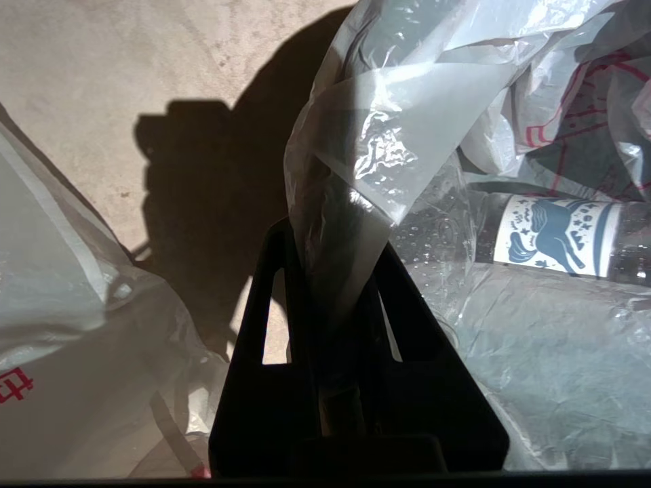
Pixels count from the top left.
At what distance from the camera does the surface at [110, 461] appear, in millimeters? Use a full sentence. From the viewpoint of this photo, the surface at [110, 461] is 274 mm away.
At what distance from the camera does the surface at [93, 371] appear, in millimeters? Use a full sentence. From the viewpoint of this photo, the surface at [93, 371] is 269 mm away.
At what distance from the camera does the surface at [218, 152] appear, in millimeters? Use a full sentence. From the viewpoint of this photo, the surface at [218, 152] is 343 mm away.
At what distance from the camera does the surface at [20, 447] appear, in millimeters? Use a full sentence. From the viewpoint of this photo, the surface at [20, 447] is 249 mm away.
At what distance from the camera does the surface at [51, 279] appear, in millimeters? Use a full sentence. From the viewpoint of this photo, the surface at [51, 279] is 253 mm away.
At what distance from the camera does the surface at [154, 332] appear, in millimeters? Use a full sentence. From the viewpoint of this photo, the surface at [154, 332] is 294 mm away.
